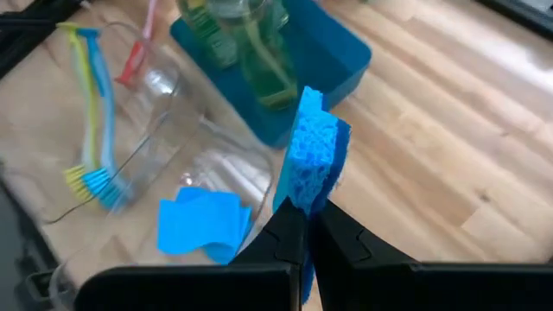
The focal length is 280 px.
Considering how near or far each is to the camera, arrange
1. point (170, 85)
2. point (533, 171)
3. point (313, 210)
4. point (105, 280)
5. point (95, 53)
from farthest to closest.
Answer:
1. point (170, 85)
2. point (95, 53)
3. point (533, 171)
4. point (313, 210)
5. point (105, 280)

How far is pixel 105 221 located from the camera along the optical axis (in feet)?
1.409

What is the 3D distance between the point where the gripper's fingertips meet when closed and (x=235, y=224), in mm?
250

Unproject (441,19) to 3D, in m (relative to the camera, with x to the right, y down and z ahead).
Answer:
(0.238, -0.203, 0.413)

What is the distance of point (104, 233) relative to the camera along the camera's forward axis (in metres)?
0.425

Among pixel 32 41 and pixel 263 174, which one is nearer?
pixel 263 174

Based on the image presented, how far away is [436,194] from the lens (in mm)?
353

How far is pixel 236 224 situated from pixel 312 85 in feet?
0.755

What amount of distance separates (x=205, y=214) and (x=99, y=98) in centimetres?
23.8

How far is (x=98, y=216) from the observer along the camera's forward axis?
0.434m

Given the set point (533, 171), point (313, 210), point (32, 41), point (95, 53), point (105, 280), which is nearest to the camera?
point (105, 280)

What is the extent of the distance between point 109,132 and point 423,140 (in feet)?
1.456

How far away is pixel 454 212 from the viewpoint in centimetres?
34.4

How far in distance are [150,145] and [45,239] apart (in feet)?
0.737

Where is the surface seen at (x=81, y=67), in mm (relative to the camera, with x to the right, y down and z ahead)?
(-282, -123, 388)

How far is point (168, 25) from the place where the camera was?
50.6 cm

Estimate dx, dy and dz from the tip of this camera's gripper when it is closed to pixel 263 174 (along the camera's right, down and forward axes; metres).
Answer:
(-0.036, 0.009, 0.294)

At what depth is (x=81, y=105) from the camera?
0.496 m

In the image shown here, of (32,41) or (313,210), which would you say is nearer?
(313,210)

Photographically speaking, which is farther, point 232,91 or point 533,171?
point 232,91

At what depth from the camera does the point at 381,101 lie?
0.398 meters

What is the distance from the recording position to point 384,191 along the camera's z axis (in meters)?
0.366

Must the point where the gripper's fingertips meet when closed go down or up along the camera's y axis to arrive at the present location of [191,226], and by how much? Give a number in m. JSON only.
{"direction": "down", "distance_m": 0.070}

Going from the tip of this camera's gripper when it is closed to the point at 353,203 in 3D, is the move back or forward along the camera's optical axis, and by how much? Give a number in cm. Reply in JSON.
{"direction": "forward", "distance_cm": 26.0}

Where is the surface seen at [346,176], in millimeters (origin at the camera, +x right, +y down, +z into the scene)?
(88, 29, 380)

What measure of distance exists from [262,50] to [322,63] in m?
0.151

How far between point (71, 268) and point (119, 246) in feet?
0.280
